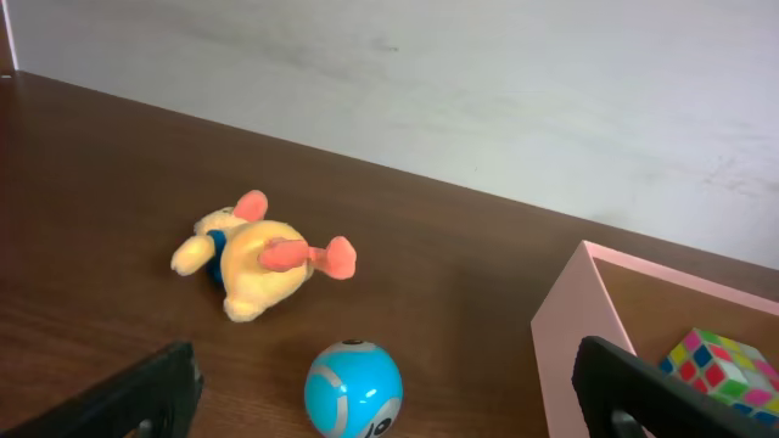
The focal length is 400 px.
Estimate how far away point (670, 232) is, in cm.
66.0
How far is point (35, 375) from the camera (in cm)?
22.7
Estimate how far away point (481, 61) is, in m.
0.537
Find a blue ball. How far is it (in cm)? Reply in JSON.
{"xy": [353, 382], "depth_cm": 21.5}
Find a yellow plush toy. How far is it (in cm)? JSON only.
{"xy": [261, 259], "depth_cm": 25.4}
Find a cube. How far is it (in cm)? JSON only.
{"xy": [721, 365], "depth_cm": 31.0}
